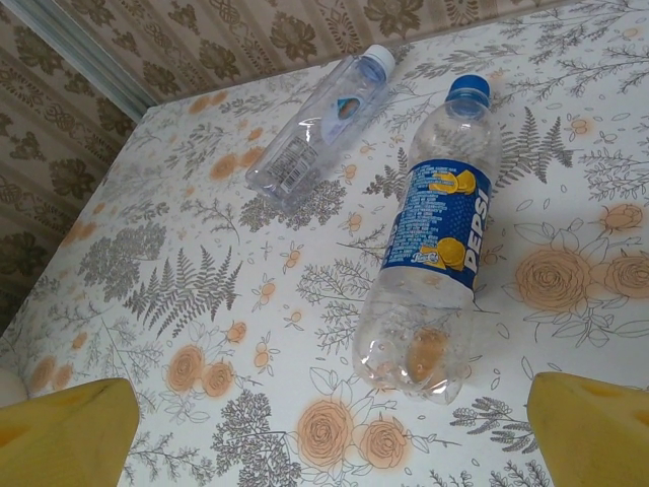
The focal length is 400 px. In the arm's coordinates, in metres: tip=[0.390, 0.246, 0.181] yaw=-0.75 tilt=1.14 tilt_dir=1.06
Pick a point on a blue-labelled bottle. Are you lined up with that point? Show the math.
Blue-labelled bottle: at (416, 322)
Where the gripper would land if lowered vertically: (471, 469)
Offset right in the image: about -0.002 m
Offset up in the image: about 0.062 m
Image right, in the arm's axes = (cos(yaw), sin(yaw)) = (cos(-0.75), sin(-0.75)) = (0.732, -0.682)
Image up, in the arm's axes = (-sin(yaw), cos(yaw)) = (0.682, 0.732)
Move = offset right * image right + offset up * image up = -0.002 * (0.732, -0.682) + 0.062 * (0.682, 0.732) = (0.041, 0.047) m
Target = tip + move = (0.390, 0.246) + (0.041, 0.047) = (0.431, 0.293) m
Distance to move = sqrt(0.041^2 + 0.047^2) = 0.062 m
Lined up (within 0.02 m)? 0.062 >= 0.02, so no
